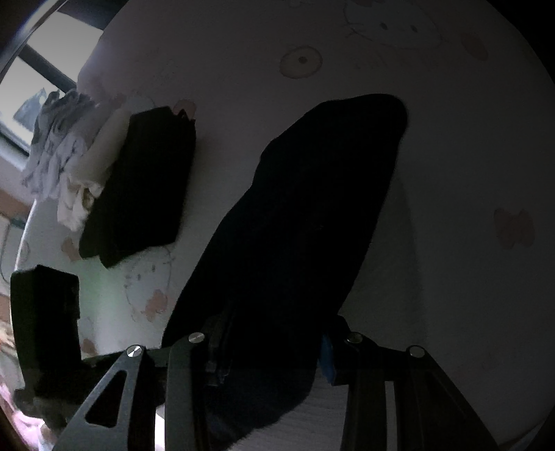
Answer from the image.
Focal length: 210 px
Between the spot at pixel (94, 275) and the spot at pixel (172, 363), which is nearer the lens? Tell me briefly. The spot at pixel (172, 363) is closer to the camera.
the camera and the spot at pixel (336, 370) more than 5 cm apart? Yes
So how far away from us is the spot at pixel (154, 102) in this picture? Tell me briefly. About 34.5 cm.
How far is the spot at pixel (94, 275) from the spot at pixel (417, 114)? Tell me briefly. Around 58.3 cm.
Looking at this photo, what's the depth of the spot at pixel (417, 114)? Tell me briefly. Looks like 15.6 cm.
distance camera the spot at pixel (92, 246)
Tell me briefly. Estimated at 23.6 cm.
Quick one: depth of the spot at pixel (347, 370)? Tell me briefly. 6.4 cm or so.
